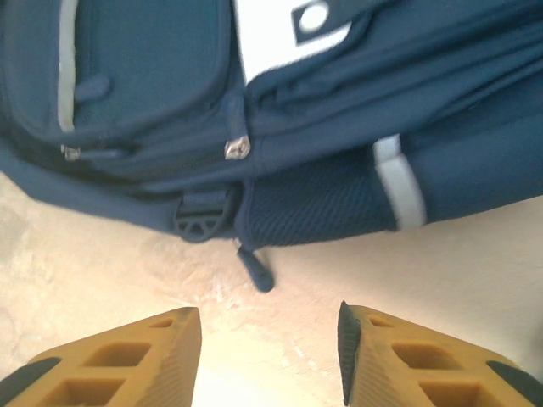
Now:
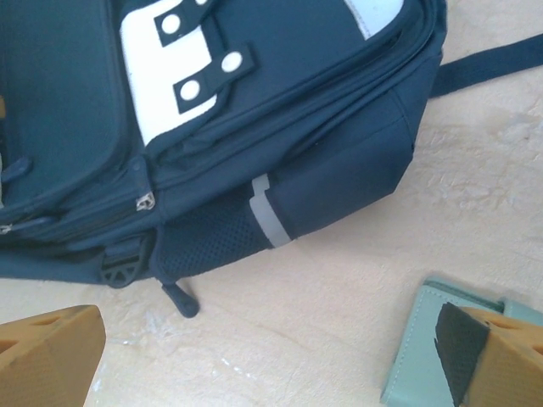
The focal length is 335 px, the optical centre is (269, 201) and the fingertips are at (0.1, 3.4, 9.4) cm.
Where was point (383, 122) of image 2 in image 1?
out of view
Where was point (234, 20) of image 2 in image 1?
out of view
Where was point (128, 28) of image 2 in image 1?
out of view
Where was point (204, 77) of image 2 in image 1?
[336, 1]
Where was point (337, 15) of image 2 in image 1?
out of view
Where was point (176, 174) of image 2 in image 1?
[280, 120]
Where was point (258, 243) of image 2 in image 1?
[382, 222]
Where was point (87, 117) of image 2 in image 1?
[181, 38]
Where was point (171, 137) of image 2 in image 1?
[284, 74]
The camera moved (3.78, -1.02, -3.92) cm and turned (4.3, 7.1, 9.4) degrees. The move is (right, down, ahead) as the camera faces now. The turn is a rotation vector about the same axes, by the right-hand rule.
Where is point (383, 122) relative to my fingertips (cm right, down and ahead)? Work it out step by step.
In image 1: out of view, so can't triangulate
Depth by eye ≈ 18.7 cm
Right of the camera = (x − centre x) × depth ÷ focal length = (383 − 269) × 18.7 ÷ 335 = 6.4 cm
Down from the camera = (y − centre y) × depth ÷ focal length = (122 − 201) × 18.7 ÷ 335 = -4.4 cm
From the fingertips = (right, down, depth) − fingertips = (6.4, -4.4, 18.7) − (0.1, 3.4, 9.4) = (6.3, -7.8, 9.3) cm
If I closed now, would that point be between the fingertips? no
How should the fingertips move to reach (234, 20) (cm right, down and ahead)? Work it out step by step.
In image 1: out of view, so can't triangulate
Depth by eye ≈ 21.8 cm
Right of the camera = (x − centre x) × depth ÷ focal length = (234 − 269) × 21.8 ÷ 335 = -2.3 cm
Down from the camera = (y − centre y) × depth ÷ focal length = (20 − 201) × 21.8 ÷ 335 = -11.8 cm
From the fingertips = (right, down, depth) − fingertips = (-2.3, -11.8, 21.8) − (0.1, 3.4, 9.4) = (-2.4, -15.2, 12.4) cm
If I closed now, would that point be between the fingertips? no
